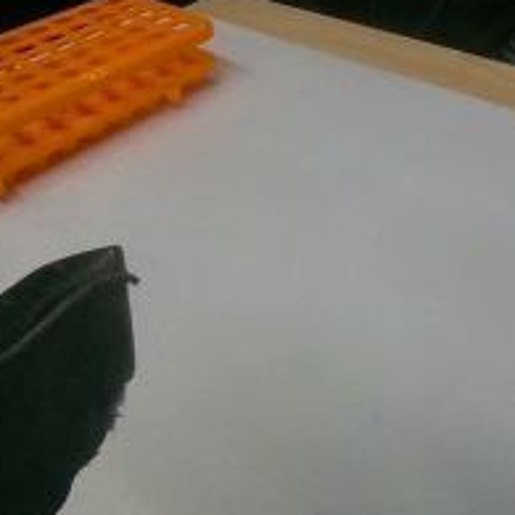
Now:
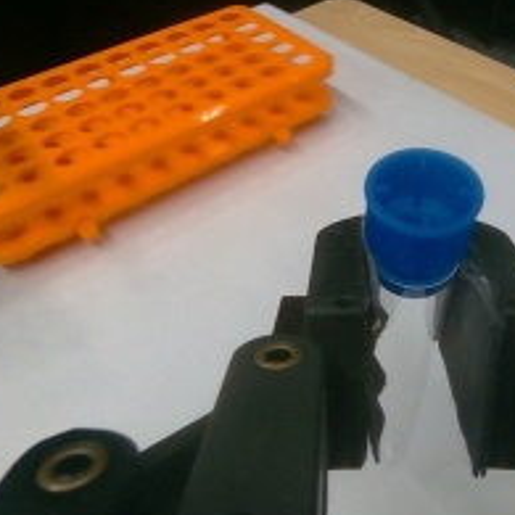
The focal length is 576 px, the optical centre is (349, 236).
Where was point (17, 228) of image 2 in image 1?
out of view
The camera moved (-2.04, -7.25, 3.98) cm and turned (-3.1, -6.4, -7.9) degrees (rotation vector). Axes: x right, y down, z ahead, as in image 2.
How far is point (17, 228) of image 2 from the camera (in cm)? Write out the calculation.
Same point in image 1: out of view, so can't triangulate
Estimated depth: about 31.0 cm
